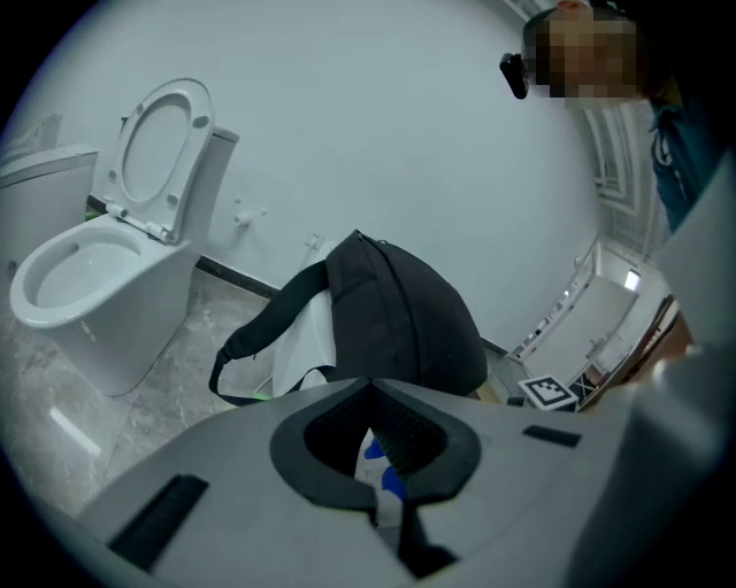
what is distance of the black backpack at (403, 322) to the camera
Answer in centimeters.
About 21.0 cm.

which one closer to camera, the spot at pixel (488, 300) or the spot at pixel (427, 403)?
Closer: the spot at pixel (427, 403)

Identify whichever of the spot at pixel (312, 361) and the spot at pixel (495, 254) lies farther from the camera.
The spot at pixel (495, 254) is farther.

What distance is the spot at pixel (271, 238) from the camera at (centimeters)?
Estimated at 78.4 cm.

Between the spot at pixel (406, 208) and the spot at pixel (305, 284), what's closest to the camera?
The spot at pixel (305, 284) sits closer.

